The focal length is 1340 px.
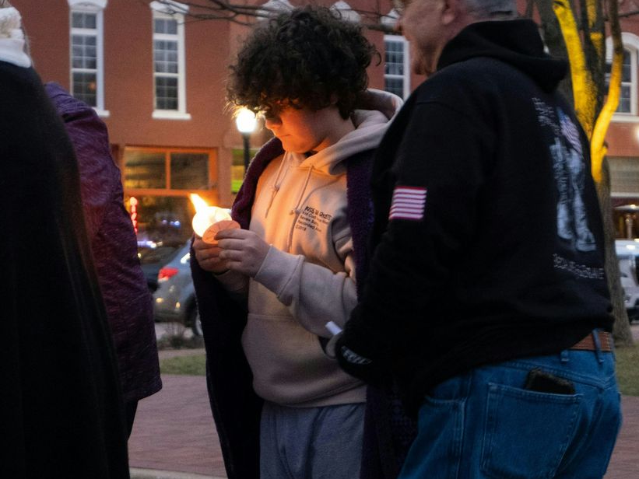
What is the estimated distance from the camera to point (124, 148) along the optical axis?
3023 cm

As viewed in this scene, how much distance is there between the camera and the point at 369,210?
3184 millimetres

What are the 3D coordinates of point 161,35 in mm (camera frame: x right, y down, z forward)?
(-3567, -4612, 30282)

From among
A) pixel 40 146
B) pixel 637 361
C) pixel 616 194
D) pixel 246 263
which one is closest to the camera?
pixel 40 146

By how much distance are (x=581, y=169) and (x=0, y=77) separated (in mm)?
1187

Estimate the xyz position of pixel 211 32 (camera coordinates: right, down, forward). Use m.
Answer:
(-2.46, -4.72, 30.55)

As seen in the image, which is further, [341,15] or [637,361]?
[637,361]

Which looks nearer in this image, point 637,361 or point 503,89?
point 503,89

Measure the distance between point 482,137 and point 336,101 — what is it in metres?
0.89

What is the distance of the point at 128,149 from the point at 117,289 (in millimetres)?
26851

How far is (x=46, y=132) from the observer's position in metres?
2.66

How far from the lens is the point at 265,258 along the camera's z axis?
3.22 meters

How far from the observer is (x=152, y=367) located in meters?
3.87

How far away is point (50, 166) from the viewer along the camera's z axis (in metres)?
2.63

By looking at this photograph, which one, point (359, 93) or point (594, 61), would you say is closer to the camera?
point (359, 93)

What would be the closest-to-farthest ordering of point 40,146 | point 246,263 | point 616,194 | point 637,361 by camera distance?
point 40,146 < point 246,263 < point 637,361 < point 616,194

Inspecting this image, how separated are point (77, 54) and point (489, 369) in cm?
2788

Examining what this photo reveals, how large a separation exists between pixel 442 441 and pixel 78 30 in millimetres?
27886

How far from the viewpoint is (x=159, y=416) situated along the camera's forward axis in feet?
35.1

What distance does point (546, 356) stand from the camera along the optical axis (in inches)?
102

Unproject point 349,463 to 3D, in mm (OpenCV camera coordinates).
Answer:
(71, 540, 3254)

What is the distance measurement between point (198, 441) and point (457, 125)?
7026 millimetres

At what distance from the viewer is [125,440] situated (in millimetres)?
2863
